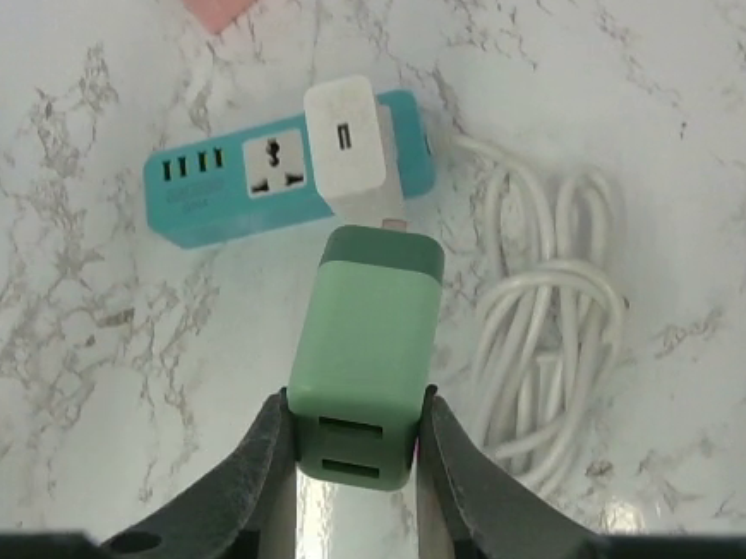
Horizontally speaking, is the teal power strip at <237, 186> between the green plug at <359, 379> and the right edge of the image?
No
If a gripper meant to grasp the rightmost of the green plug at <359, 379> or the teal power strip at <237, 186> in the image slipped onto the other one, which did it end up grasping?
The teal power strip
